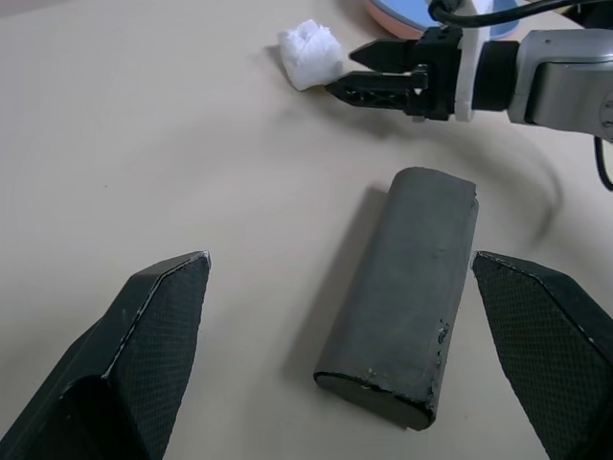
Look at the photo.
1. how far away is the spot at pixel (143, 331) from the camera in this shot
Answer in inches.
2.5 in
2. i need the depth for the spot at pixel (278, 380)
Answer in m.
0.196 m
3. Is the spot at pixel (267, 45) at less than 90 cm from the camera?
yes
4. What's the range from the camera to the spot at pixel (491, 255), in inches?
3.8 in
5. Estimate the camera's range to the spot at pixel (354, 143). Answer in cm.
31.3 cm
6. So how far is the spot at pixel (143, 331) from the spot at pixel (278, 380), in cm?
14.5 cm
